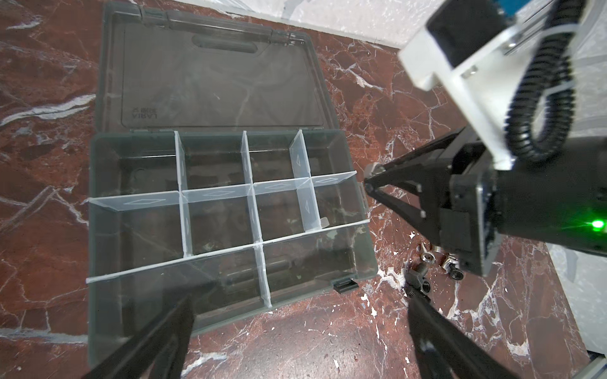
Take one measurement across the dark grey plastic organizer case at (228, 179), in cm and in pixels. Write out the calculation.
Physical span ~ 29.8 cm
Endpoints: (90, 183), (354, 176)
Span in the image = sqrt((354 - 90)**2 + (183 - 176)**2) = 264 px
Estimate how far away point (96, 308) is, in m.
0.185
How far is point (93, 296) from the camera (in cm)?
18.3
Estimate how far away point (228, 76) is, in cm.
33.0
